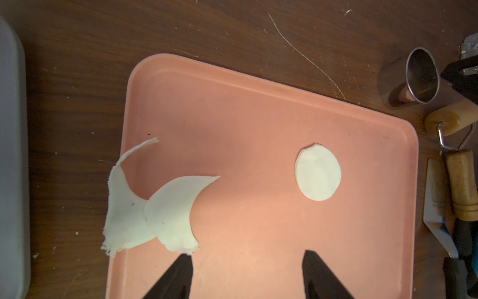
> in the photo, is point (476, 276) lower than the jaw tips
Yes.
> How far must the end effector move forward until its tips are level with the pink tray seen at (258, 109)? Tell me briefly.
About 13.3 centimetres along the axis.
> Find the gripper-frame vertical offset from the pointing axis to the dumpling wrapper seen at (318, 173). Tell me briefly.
It's 2.3 centimetres down.
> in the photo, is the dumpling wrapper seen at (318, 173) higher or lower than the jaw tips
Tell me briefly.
The dumpling wrapper seen at (318, 173) is higher in the photo.
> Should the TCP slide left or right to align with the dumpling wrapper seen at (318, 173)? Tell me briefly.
right
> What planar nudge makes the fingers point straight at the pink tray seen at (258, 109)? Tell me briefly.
It needs 2.3 centimetres to the right and 5.0 centimetres up.
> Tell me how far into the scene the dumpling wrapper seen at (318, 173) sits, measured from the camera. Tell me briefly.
I'd say 21.2 centimetres.
